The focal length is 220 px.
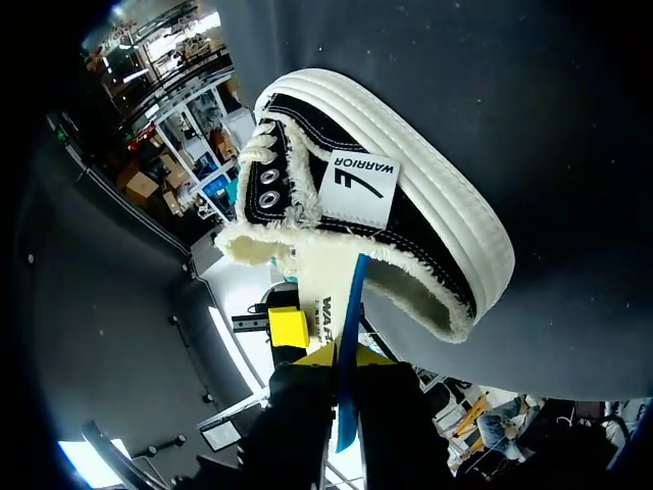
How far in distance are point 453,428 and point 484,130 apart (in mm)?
3657

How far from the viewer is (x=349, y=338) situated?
0.092 m

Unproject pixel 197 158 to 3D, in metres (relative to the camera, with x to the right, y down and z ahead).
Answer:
(-1.778, -1.256, 2.004)

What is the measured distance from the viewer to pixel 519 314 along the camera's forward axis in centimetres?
10.0

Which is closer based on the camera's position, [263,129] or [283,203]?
[283,203]

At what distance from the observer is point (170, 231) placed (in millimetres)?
2961

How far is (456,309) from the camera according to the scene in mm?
79

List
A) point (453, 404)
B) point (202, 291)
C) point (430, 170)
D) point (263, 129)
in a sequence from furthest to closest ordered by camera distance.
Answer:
point (202, 291)
point (453, 404)
point (263, 129)
point (430, 170)

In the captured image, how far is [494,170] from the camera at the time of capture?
0.073 metres

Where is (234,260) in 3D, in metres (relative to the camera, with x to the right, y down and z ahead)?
(-0.067, 0.000, 0.123)

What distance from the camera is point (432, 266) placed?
0.079 meters

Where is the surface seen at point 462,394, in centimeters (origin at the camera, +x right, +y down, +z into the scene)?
(197.0, 217.3, 256.0)

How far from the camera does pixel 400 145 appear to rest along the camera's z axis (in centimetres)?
8.9

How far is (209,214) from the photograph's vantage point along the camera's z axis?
308.5 cm

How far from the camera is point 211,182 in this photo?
98.69 inches

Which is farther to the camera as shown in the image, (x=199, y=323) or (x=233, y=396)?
(x=199, y=323)

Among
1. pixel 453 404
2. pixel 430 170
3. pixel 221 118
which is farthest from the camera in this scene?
pixel 453 404

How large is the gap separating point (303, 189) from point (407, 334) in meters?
0.364

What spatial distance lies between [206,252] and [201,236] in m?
0.397

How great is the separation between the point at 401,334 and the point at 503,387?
0.910 ft

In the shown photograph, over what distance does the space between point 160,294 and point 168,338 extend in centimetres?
78.5

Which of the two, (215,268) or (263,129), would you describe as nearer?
(263,129)

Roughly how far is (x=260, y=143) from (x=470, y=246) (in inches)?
5.25
